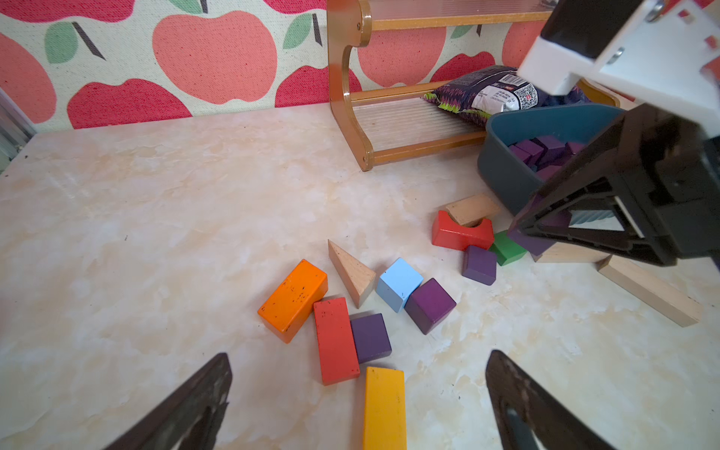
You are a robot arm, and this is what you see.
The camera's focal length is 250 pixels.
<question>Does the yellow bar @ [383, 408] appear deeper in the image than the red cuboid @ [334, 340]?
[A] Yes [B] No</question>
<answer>B</answer>
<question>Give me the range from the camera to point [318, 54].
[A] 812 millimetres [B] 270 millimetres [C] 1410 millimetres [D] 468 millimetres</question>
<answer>D</answer>
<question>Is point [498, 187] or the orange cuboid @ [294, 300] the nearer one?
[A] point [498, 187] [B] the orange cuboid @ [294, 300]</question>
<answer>B</answer>
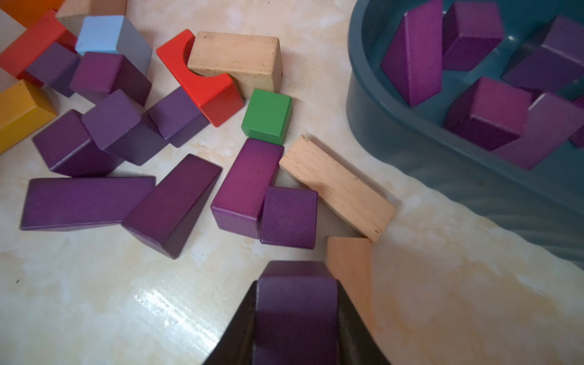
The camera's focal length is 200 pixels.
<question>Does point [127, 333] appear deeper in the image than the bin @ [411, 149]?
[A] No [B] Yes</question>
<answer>B</answer>
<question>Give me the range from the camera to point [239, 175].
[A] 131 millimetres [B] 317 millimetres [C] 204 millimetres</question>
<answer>A</answer>
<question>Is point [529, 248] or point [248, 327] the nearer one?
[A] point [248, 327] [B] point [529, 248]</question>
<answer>A</answer>
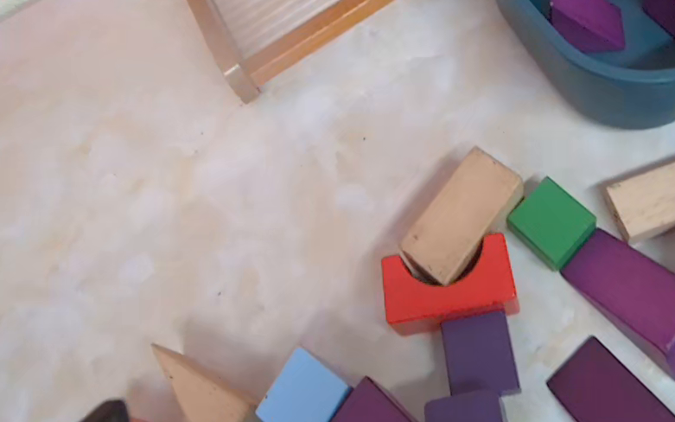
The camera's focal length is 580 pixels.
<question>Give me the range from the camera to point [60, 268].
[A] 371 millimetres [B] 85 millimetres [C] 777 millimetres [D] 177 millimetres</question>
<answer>A</answer>
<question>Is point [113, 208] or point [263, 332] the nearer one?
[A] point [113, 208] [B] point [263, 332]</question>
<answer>B</answer>
